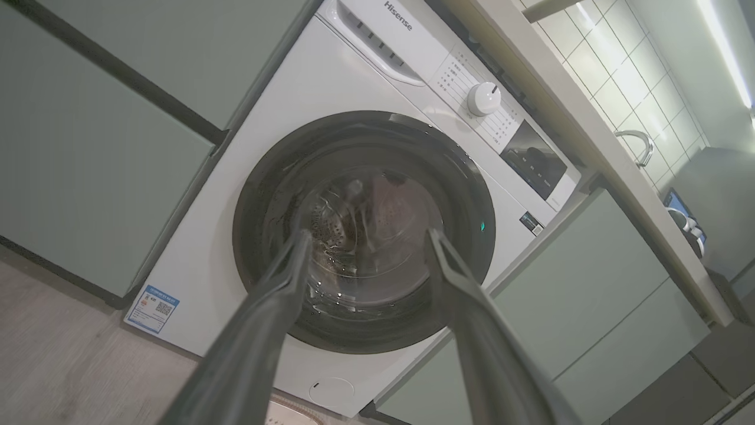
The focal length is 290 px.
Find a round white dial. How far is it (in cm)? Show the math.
Pixel: (484, 98)
Edge pixels: (466, 99), (501, 99)
Size in the image = 501 − 466 = 35 px
Real size ≈ 6.3 cm
Distance = focal length × real size / size in the image = 290 × 6.3 / 35 = 52.2 cm
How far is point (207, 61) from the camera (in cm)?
43.3
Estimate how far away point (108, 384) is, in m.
0.51
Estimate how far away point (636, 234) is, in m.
0.68
